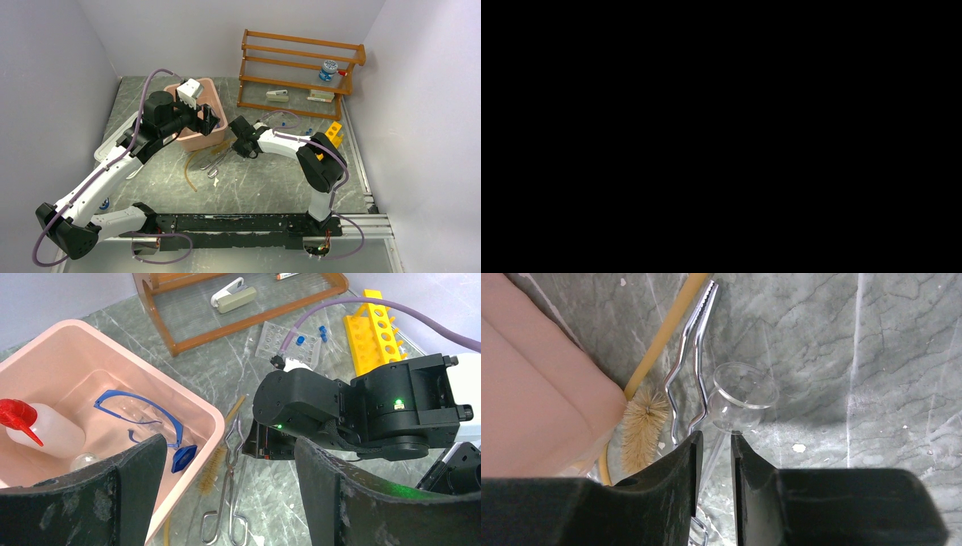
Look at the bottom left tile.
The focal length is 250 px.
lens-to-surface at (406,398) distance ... 8.0 inches
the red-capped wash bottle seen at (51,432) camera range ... 13.3 inches
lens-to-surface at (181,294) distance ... 23.0 inches
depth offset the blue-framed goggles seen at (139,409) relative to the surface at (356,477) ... 14.4 inches
